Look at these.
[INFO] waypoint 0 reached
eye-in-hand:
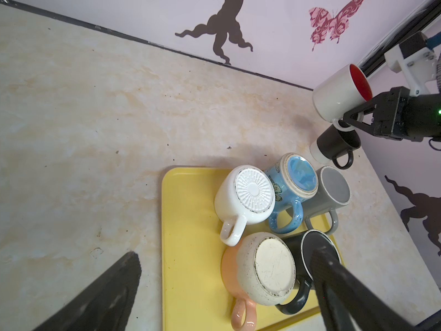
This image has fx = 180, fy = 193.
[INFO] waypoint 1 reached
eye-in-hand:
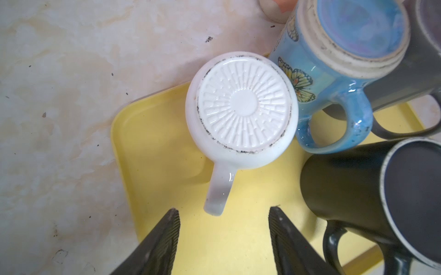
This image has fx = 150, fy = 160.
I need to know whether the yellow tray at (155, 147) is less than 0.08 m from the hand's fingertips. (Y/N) N
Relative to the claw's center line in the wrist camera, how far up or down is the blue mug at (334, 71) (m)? Up by 0.075 m
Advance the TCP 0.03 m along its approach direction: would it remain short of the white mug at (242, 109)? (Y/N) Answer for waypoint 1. Y
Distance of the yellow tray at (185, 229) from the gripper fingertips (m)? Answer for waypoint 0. Approximately 0.246 m
